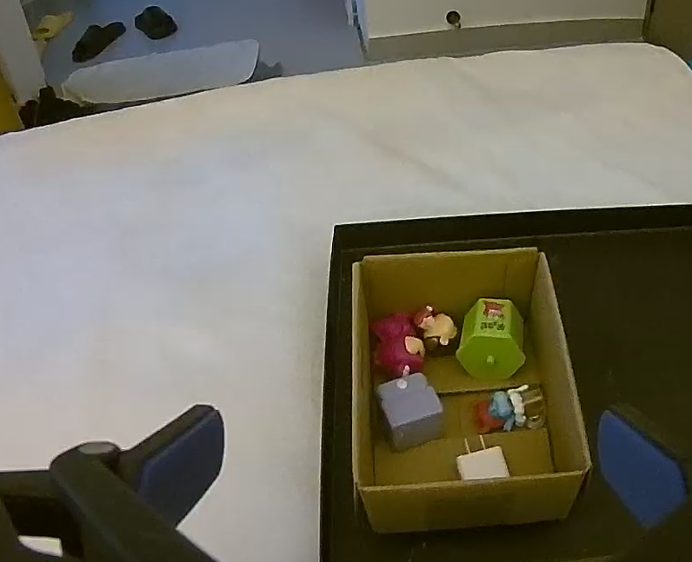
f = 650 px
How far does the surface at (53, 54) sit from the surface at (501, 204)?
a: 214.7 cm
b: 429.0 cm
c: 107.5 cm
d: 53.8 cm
a: 214.7 cm
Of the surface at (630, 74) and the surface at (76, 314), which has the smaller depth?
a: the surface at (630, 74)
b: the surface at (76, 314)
b: the surface at (76, 314)
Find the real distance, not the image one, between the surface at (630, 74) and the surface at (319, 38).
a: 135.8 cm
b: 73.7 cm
a: 135.8 cm
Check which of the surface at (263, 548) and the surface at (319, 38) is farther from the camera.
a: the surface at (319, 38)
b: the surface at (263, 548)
a: the surface at (319, 38)
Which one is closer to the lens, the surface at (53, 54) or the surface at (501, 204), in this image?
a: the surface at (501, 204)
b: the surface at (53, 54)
a: the surface at (501, 204)
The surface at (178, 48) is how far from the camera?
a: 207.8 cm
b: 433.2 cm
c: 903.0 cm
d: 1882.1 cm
a: 207.8 cm
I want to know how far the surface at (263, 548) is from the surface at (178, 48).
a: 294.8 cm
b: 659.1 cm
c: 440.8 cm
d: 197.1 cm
d: 197.1 cm
